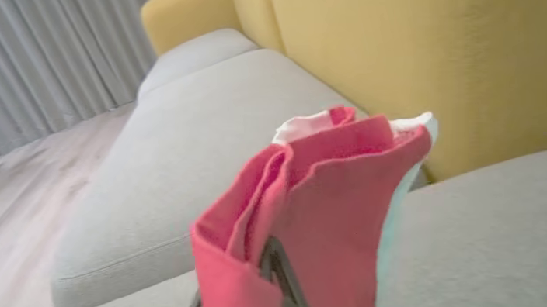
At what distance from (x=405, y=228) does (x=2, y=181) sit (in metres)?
2.94

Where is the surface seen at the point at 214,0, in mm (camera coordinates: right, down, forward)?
(-371, -931, 2518)

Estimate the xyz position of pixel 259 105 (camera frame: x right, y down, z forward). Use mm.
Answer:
(-30, -94, 786)

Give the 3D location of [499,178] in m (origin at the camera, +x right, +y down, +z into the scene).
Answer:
(0.204, 0.024, 0.360)

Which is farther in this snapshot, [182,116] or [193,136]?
[182,116]

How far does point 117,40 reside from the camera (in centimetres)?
329.5

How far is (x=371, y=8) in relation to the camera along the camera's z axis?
1.950ft

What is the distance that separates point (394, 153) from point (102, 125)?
316.1cm

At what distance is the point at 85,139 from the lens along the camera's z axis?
272.3 cm

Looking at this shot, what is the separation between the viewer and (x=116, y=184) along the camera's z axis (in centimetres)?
64.9

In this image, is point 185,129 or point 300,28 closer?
point 185,129

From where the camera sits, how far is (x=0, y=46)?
3.13 m

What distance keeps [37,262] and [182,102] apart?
0.85m

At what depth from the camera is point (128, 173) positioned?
0.67 m

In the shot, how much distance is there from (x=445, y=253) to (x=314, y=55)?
31.44 inches

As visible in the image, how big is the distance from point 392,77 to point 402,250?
35.2 cm

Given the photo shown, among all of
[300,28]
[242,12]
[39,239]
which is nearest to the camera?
[300,28]

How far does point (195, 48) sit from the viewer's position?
2.08 meters

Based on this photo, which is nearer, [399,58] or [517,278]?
[517,278]

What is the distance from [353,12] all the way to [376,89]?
0.13 m

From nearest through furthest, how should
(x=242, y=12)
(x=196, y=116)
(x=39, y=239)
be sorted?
(x=196, y=116) → (x=39, y=239) → (x=242, y=12)

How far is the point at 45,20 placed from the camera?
10.329 ft

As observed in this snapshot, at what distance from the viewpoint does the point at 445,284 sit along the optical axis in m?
0.24
